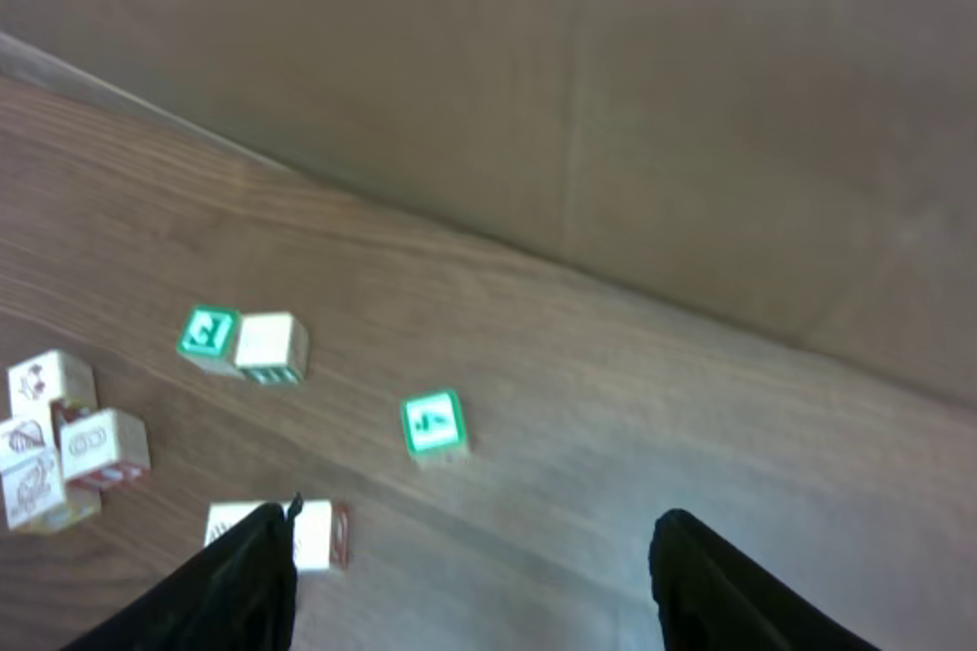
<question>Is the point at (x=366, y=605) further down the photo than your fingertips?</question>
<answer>Yes.</answer>
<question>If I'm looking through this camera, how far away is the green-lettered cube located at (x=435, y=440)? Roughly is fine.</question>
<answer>Depth: 30 cm.</answer>
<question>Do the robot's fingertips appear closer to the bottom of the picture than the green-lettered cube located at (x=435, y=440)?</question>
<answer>Yes.</answer>
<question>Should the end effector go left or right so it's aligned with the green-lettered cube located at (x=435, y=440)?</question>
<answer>Confirmed: left.</answer>
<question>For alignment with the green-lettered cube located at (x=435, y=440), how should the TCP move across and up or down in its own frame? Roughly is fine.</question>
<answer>Shift 3 cm to the left and 11 cm down.</answer>
